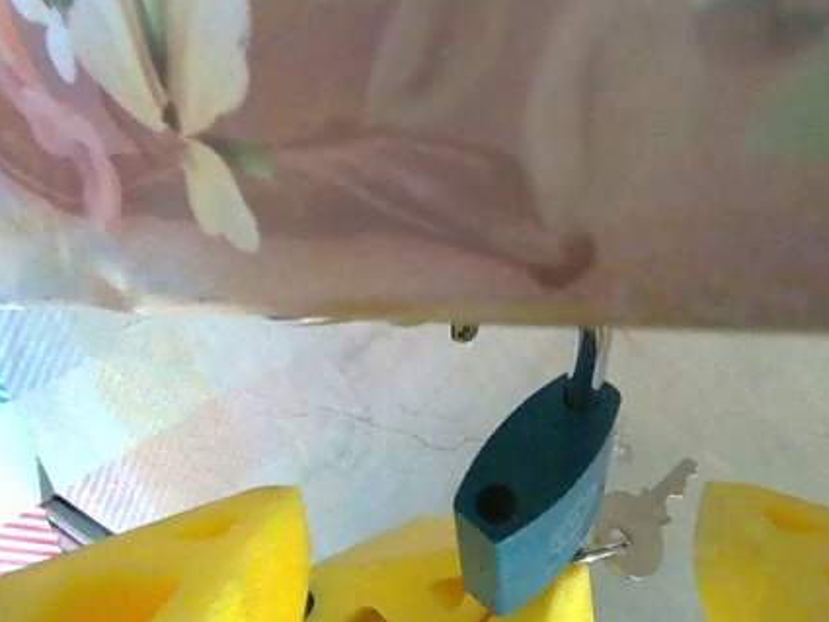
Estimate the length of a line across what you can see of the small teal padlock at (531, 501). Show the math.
True size ≈ 3.0 cm
Edges: (465, 581), (621, 396)
Size in pixels = √((621 − 465)² + (581 − 396)²) = 242 px
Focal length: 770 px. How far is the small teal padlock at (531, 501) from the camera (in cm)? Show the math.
Depth = focal length × true size / size in pixels = 770 × 3.0 / 242 = 9.5 cm
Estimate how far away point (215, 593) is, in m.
0.07
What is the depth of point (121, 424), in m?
0.38
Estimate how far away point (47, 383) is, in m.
0.45
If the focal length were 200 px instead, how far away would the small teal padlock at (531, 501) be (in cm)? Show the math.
Depth = focal length × true size / size in pixels = 200 × 3.0 / 242 = 2.5 cm
